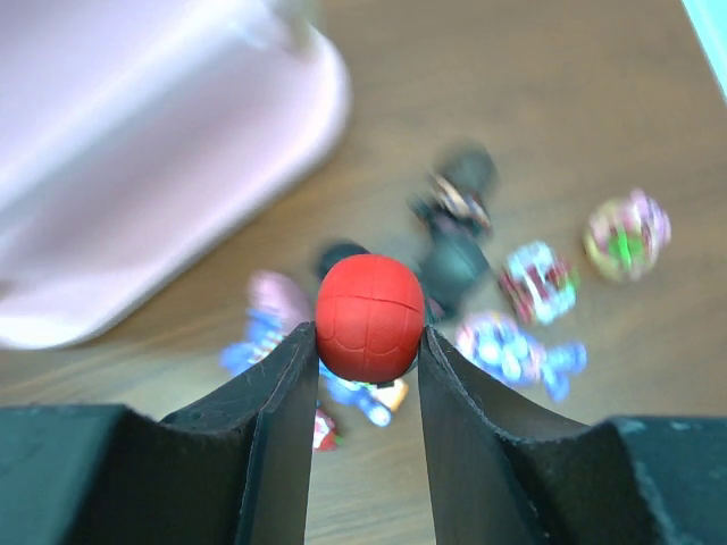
Q: At what distance from the camera does the spot at pixel column 57, row 212 appear, in cm? No need to be exact. Number only.
A: 39
Q: Which lies at a shorter distance from the camera: the spot at pixel column 332, row 254 or the spot at pixel column 74, row 442?
A: spot at pixel column 74, row 442
Q: Find which of the spot at pixel column 404, row 175 and the spot at pixel column 153, row 31 lies farther from the camera.
A: spot at pixel column 404, row 175
